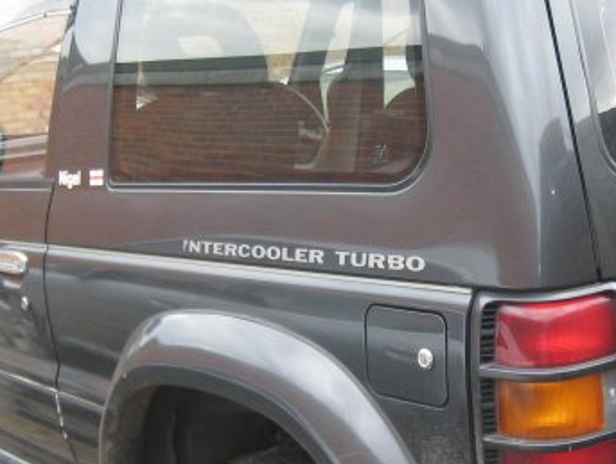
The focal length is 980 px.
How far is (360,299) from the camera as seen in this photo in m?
1.81

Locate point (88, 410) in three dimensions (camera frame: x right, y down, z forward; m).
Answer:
(-0.57, 0.47, 2.58)

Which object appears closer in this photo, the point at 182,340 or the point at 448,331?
the point at 448,331

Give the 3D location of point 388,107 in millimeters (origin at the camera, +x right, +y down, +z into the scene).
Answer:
(153, -232, 1857)

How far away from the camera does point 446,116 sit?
1.71m

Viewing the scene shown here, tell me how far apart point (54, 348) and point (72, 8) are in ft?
2.96

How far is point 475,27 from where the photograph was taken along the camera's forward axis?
168 cm

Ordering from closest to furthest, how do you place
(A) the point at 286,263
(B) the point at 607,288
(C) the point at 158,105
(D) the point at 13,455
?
(B) the point at 607,288, (A) the point at 286,263, (C) the point at 158,105, (D) the point at 13,455

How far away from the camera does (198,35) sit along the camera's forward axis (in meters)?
2.32

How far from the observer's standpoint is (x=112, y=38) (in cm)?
253

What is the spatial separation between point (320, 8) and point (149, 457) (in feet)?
3.90

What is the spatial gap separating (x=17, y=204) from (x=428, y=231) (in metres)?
1.49

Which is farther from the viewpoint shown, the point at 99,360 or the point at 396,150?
the point at 99,360

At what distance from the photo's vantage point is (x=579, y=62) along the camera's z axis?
1681 millimetres

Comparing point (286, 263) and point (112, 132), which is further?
point (112, 132)

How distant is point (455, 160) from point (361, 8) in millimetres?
423

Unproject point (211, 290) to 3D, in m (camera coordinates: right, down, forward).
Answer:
(-0.21, 0.13, 2.14)

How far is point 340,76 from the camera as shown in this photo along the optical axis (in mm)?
1968

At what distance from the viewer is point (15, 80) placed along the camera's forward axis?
2980 mm

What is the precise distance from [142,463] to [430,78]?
1278mm

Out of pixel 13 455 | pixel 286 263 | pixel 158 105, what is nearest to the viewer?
pixel 286 263

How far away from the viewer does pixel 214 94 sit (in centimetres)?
226

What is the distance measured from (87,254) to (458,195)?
1172 millimetres
